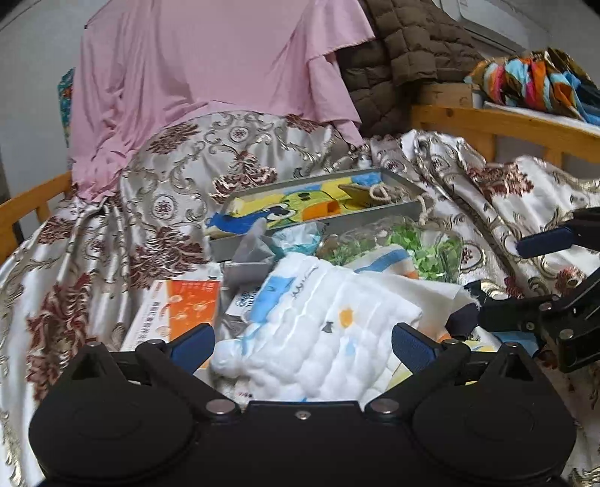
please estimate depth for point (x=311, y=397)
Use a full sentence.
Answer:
Relative to the camera, point (x=311, y=397) sits at a depth of 0.155 metres.
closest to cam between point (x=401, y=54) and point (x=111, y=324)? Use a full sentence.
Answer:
Of point (x=401, y=54) and point (x=111, y=324), the shallower in depth is point (x=111, y=324).
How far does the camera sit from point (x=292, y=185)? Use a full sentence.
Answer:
From the lens, point (x=292, y=185) is about 0.614 metres away.
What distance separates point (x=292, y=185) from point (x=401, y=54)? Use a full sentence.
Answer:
The distance of point (x=292, y=185) from point (x=401, y=54) is about 0.511 metres.
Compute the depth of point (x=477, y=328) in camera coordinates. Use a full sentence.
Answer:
The distance from the camera to point (x=477, y=328) comes out to 0.212 metres.
